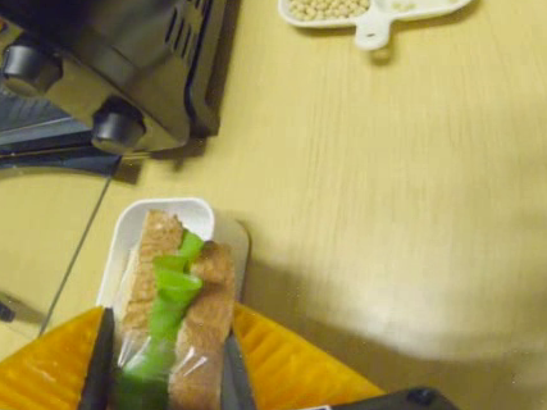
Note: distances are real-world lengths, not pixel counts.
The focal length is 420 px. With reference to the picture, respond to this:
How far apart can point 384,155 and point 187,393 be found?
0.551ft

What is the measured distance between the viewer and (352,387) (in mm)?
99

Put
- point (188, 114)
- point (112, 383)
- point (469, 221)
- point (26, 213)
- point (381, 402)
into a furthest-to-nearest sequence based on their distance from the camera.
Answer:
point (26, 213) > point (188, 114) > point (469, 221) > point (112, 383) > point (381, 402)

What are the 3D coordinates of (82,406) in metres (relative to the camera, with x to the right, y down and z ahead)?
(-0.040, 0.058, 0.081)

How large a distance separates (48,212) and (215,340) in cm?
29.4

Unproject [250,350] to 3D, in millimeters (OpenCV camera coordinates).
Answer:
(-4, 50, 118)

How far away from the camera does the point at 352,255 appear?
0.690 ft

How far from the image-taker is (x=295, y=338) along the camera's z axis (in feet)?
0.41

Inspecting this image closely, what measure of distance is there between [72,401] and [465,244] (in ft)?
0.58

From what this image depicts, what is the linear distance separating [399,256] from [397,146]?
0.07m

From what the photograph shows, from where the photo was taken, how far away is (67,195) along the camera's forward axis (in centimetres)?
33.6

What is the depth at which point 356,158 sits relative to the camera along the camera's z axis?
9.01 inches

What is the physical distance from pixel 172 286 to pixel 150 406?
1.70 inches

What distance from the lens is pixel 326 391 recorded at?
97 mm

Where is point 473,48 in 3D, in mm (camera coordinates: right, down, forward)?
(130, -97, 213)

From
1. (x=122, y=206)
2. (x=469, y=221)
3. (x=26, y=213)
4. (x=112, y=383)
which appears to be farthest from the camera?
(x=26, y=213)

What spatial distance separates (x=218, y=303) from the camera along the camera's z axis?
130 millimetres

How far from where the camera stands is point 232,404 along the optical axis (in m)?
0.10

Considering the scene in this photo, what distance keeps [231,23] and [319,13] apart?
0.307 ft

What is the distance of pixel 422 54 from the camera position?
0.23 metres

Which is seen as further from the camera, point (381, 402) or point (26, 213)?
point (26, 213)

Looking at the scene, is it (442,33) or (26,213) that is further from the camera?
(26,213)

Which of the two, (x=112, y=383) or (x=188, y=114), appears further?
(x=188, y=114)
